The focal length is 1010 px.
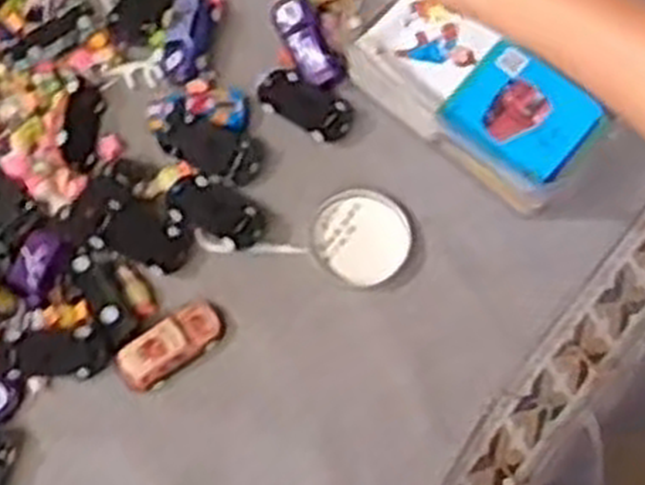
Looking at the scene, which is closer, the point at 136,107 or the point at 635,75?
the point at 635,75

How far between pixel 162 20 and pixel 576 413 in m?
0.38

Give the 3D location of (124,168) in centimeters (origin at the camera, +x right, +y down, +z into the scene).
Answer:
(-12.5, -4.7, 64.3)

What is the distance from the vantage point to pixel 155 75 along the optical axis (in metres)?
0.69

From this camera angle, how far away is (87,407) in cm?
59.0

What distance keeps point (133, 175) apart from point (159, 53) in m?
0.10

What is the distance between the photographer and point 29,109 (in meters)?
0.66

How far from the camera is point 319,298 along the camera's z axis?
0.62 metres

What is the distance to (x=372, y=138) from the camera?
2.140ft

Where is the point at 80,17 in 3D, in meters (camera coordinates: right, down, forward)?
(-0.160, -0.149, 0.674)

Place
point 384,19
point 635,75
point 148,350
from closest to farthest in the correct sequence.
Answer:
point 635,75
point 148,350
point 384,19

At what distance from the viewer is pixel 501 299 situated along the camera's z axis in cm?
63.1

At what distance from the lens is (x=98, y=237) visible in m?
0.61

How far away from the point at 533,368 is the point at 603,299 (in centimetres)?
6.8

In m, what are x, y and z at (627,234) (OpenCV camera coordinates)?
(0.200, -0.005, 0.655)

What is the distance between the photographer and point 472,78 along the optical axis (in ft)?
2.07

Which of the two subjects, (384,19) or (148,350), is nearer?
(148,350)

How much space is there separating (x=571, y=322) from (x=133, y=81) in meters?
0.33

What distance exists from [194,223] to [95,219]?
0.06m

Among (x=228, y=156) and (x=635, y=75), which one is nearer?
(x=635, y=75)

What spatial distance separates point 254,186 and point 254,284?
0.219 feet

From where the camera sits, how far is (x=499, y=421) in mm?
621

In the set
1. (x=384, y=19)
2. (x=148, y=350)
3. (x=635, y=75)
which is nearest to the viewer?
(x=635, y=75)
